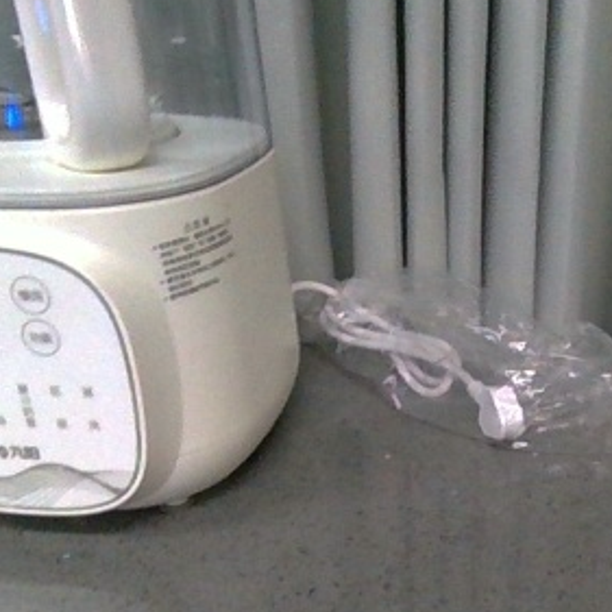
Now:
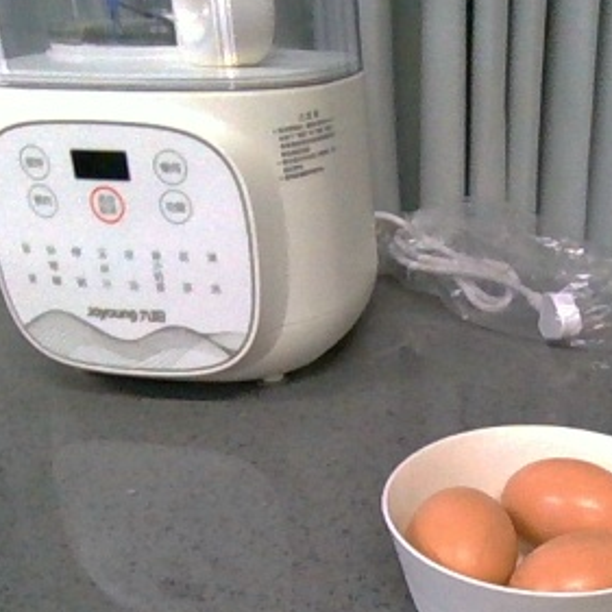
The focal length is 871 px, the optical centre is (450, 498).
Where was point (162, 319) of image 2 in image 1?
[36, 455]
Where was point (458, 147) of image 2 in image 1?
[392, 210]
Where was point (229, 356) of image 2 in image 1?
[117, 494]
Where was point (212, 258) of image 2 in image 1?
[87, 392]
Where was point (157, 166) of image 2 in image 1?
[16, 294]
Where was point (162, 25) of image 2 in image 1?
[27, 107]
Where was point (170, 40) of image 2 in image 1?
[36, 132]
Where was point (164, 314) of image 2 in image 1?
[38, 451]
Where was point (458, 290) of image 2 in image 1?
[392, 374]
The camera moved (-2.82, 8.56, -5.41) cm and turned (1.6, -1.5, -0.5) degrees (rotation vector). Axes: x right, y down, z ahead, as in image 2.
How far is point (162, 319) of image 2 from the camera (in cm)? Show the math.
Match in image 1: (36, 455)
Lens distortion: small
With the camera's turn undone = (36, 455) rotated by (-1.6, 1.5, 0.5) degrees = (64, 476)
Disparity in y = 476 − 319 = 157 px
Pixels from centre = 476 − 498 = -22 px
Depth = (focal length × move down − pixels from centre × move ahead) ÷ disparity = (871 × 8.56 − (-22) × (-5.41)) ÷ 157 = (7455.76 − 119.02) ÷ 157 = 7336.74 ÷ 157 = 46.7 cm
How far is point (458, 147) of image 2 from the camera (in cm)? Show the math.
Match in image 1: (392, 210)
Lens distortion: small
With the camera's turn undone = (392, 210) rotated by (-1.6, 1.5, 0.5) degrees = (418, 237)
Disparity in y = 237 − 147 = 90 px
Pixels from centre = 237 − 498 = -261 px
Depth = (focal length × move down − pixels from centre × move ahead) ÷ disparity = (871 × 8.56 − (-261) × (-5.41)) ÷ 90 = (7455.76 − 1412.01) ÷ 90 = 6043.75 ÷ 90 = 67.2 cm
